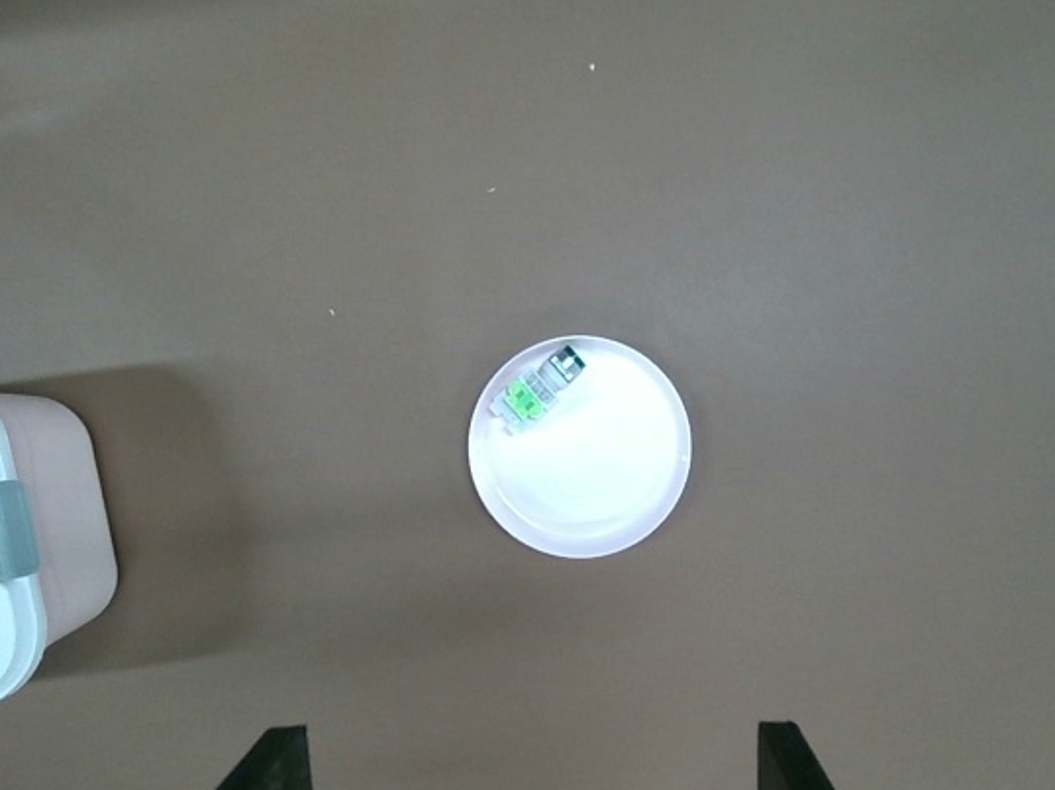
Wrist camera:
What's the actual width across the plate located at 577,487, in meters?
0.184 m
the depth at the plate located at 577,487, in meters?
0.644 m
